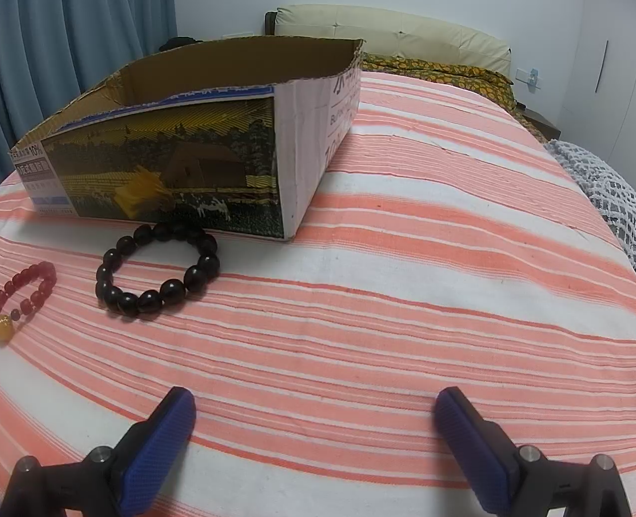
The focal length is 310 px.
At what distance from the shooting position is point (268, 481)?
0.276ft

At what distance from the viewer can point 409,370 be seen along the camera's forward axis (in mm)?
115

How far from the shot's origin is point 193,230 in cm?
16.6

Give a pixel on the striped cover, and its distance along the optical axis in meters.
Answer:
(418,280), 0.149 meters

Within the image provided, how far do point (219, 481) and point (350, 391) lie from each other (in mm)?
61

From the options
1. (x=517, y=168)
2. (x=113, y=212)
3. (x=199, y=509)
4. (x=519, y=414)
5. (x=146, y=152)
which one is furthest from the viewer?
(x=517, y=168)

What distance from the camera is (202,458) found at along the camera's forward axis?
8.8 centimetres

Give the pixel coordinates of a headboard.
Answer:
(394, 31)

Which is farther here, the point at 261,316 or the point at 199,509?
the point at 261,316

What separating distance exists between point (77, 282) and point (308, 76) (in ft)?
0.878

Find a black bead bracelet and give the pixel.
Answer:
[158, 269]

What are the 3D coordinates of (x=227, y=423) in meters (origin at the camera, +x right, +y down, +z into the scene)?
(-0.034, 0.061, 0.099)

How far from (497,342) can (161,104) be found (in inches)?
7.63

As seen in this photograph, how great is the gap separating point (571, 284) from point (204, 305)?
22.1 cm

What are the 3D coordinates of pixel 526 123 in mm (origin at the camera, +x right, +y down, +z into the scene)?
(1187, -826, 1346)

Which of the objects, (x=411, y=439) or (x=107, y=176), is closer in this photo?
(x=411, y=439)

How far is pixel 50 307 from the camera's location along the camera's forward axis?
0.444 ft

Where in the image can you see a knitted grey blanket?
[619,205]

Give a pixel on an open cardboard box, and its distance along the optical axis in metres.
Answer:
(199, 155), 0.138 metres

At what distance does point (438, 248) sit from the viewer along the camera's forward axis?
0.165 m

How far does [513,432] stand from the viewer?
9.2 cm

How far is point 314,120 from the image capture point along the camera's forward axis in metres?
0.140
